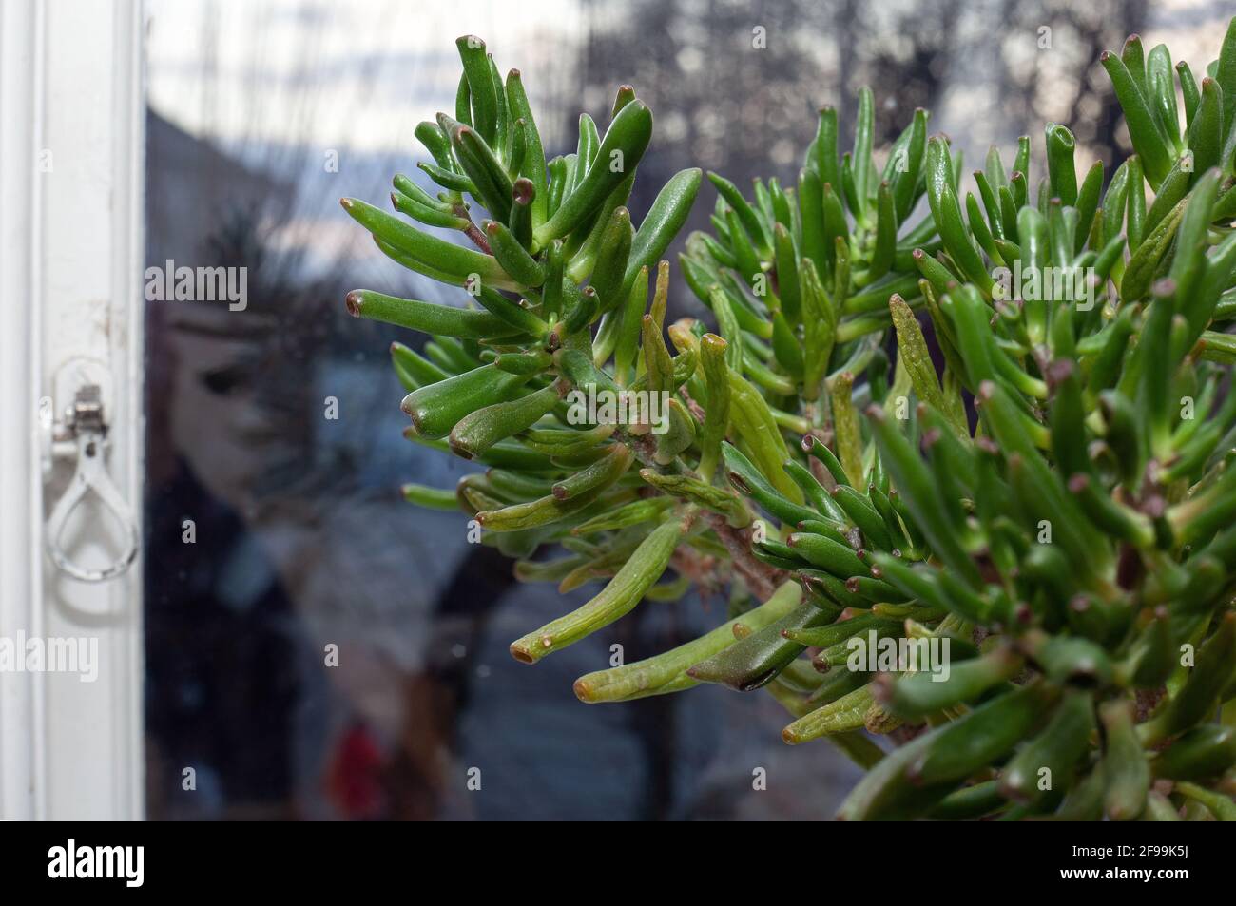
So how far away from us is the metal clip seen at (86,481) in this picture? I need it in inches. 18.4
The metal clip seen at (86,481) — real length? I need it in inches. 2.7
